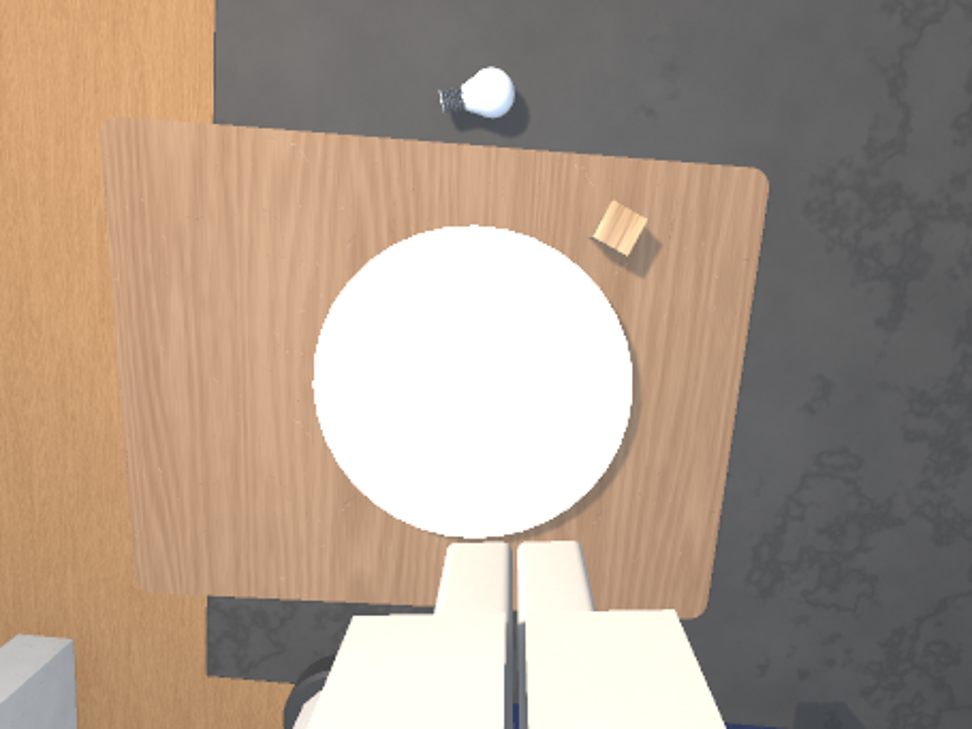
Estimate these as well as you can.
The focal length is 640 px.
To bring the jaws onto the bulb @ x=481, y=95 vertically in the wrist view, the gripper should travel 0.149 m up.
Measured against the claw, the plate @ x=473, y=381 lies left.
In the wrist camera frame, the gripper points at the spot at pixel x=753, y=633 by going down.
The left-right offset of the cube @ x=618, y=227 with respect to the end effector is 0.065 m right.
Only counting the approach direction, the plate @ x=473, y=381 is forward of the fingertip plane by 0.304 m.
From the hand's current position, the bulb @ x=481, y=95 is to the left.
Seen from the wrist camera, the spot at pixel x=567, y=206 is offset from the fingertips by 0.036 m right.
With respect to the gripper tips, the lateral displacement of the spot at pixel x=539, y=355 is 0.018 m right.
